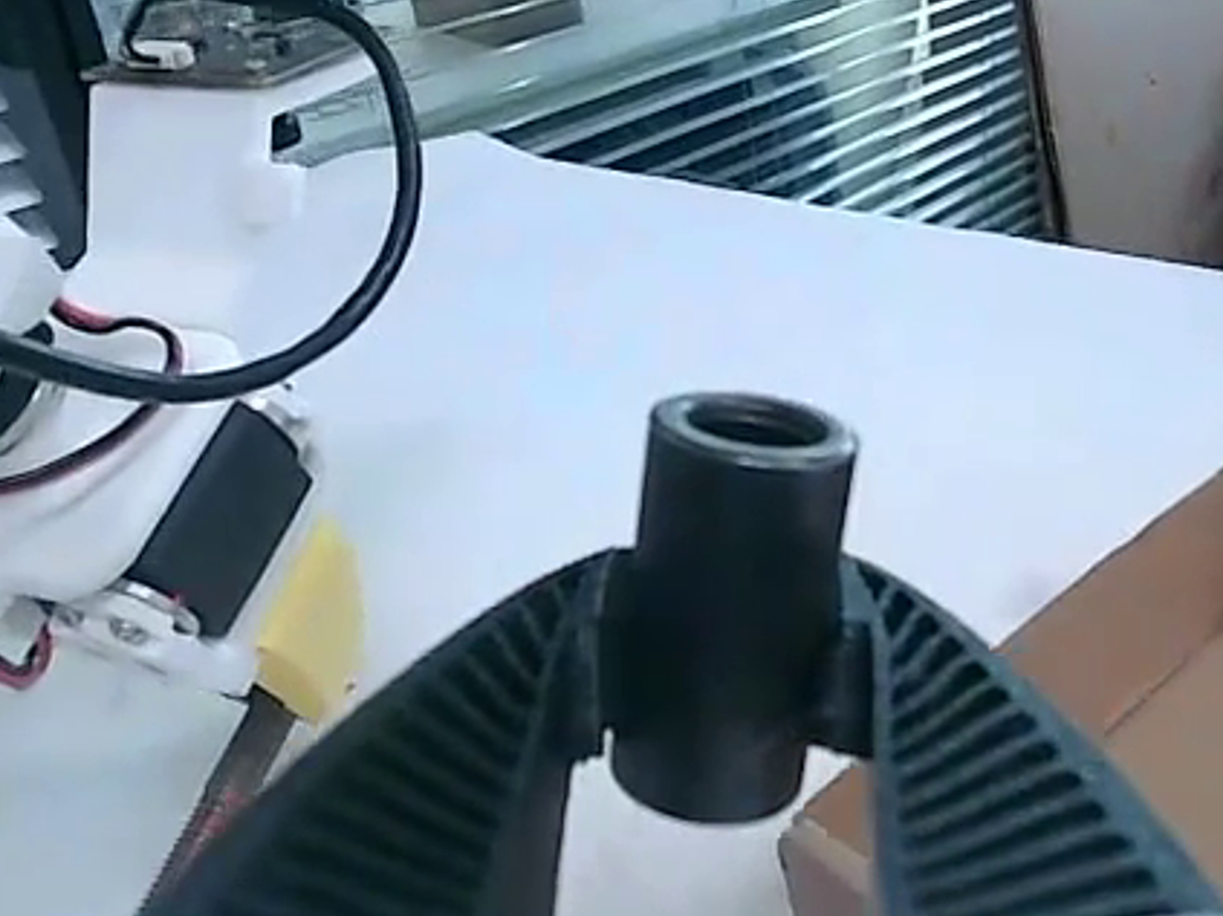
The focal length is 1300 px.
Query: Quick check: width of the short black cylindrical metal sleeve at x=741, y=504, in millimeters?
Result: About 21 millimeters, judging by the image.
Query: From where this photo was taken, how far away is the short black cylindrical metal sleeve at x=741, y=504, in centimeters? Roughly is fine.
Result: Looks like 10 centimeters.
